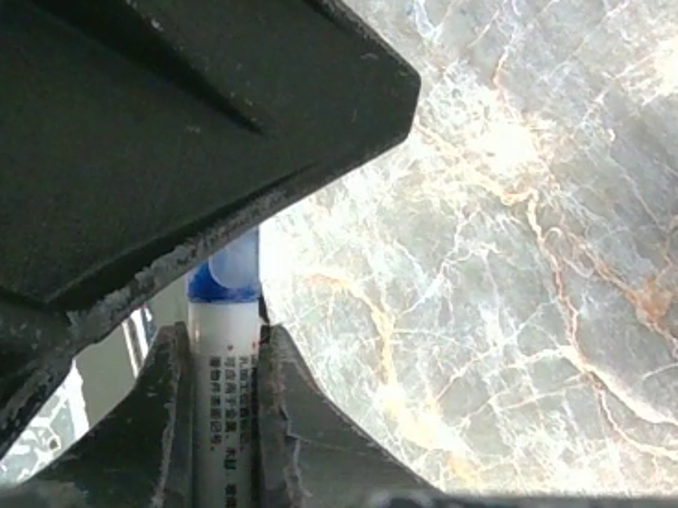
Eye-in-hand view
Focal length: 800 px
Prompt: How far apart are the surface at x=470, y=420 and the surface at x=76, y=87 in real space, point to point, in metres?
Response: ~0.202 m

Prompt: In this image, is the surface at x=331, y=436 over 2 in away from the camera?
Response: Yep

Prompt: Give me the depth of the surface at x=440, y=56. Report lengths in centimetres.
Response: Roughly 26.7 cm.

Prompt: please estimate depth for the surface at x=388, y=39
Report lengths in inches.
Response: It's about 10.9 in away.

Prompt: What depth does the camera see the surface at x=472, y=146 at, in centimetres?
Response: Roughly 26.2 cm.

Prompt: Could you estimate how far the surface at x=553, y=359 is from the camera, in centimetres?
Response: The depth is 24.9 cm.

